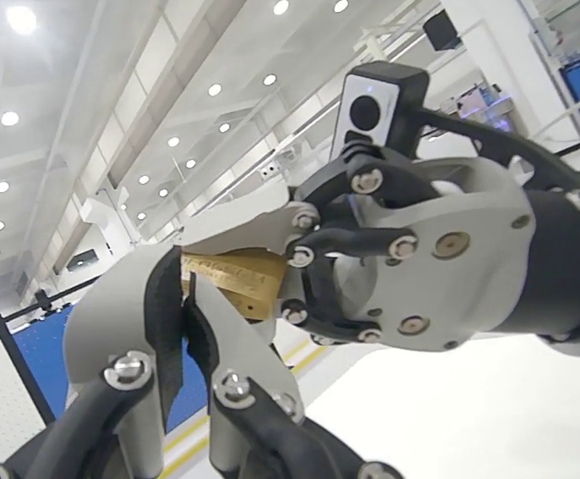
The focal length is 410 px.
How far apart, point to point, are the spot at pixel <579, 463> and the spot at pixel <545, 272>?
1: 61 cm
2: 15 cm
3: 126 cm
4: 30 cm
4
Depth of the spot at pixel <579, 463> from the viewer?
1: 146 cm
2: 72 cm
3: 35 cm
3
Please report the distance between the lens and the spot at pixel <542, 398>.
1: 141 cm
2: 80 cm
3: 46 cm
3
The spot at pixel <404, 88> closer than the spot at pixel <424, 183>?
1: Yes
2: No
2
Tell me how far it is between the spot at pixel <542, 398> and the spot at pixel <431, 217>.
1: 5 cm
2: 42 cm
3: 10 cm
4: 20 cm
2
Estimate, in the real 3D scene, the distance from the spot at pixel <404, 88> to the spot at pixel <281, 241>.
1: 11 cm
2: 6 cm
1
